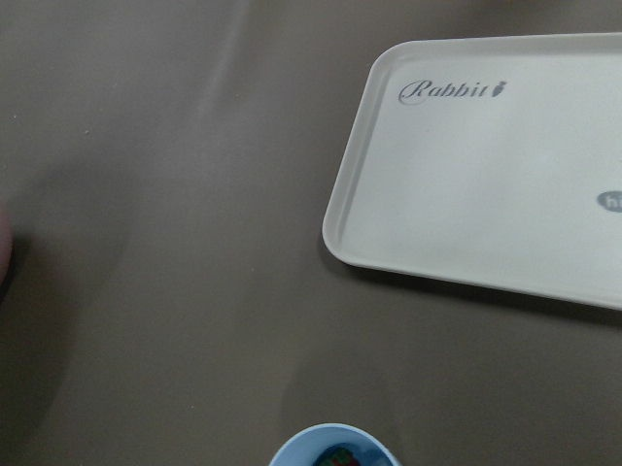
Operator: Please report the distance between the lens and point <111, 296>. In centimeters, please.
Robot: 41.6
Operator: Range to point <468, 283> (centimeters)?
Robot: 30.9
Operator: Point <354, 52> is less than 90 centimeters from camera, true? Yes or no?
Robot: yes
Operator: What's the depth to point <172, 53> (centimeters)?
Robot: 54.7
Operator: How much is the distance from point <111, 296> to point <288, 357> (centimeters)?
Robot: 18.9
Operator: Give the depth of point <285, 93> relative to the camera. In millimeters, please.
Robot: 454
